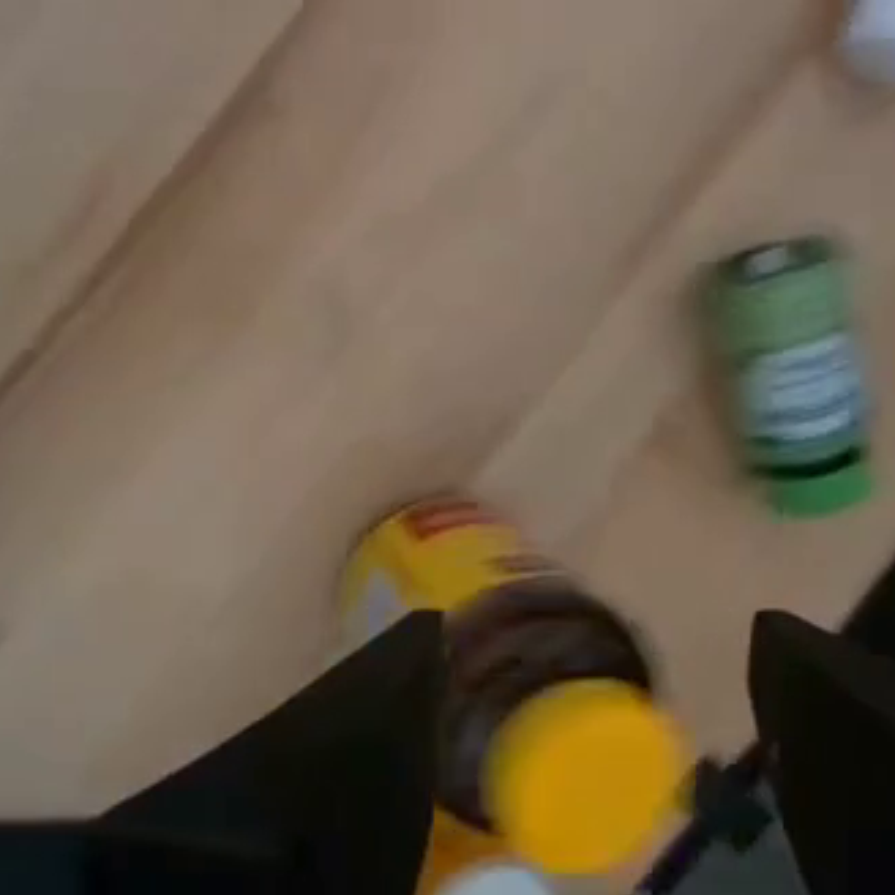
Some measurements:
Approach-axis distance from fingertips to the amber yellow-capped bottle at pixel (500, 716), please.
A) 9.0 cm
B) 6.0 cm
A)
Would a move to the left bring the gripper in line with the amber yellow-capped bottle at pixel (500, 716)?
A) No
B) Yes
B)
